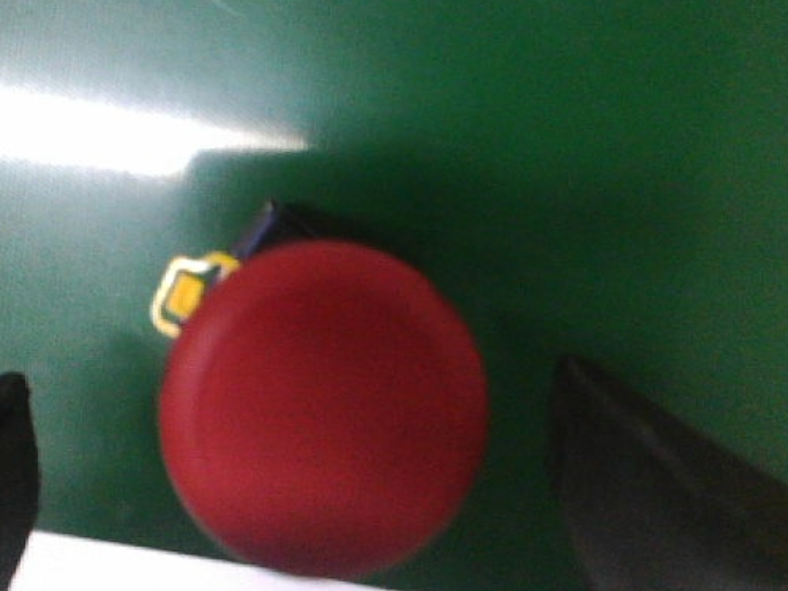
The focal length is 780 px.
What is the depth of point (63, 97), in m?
0.163
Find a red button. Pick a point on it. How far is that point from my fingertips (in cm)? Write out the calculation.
Where the fingertips would meet: at (305, 427), depth ≈ 11.7 cm
Red button: at (324, 394), depth ≈ 10.1 cm
Ahead = object depth - fingertip depth = 10.1 - 11.7 = -1.6 cm
Right of the fingertips ≈ 0.2 cm
Down from the fingertips ≈ -0.9 cm
Distance = √(ahead² + right² + down²) = √((-1.6)² + 0.2² + (-0.9)²) = 1.8 cm
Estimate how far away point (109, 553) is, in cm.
16.7
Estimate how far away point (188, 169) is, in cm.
16.4
